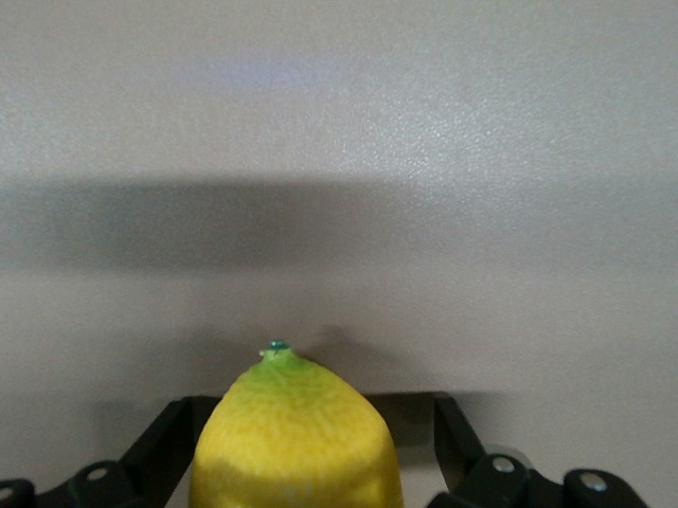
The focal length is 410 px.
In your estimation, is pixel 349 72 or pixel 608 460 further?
pixel 608 460

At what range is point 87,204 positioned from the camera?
13.2 centimetres

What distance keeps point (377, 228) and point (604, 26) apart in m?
0.092

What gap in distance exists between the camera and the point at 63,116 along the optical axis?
127 mm

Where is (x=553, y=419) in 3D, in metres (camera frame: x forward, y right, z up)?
(0.148, 0.077, -0.060)

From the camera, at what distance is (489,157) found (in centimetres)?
13.1

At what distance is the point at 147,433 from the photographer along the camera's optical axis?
4.89 inches

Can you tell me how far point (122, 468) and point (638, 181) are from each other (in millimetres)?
176

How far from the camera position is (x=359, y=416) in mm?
113

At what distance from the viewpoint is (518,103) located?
12.8 centimetres

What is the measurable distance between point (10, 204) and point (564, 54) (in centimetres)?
18.2

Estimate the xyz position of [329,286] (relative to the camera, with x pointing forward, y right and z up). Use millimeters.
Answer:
(138, -4, -10)

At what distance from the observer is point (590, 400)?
0.146 meters

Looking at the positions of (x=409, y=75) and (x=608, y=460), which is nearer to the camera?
(x=409, y=75)

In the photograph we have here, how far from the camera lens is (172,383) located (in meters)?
0.143

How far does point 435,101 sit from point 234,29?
65mm

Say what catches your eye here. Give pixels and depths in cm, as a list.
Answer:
- lemon (297, 434): 10.3 cm
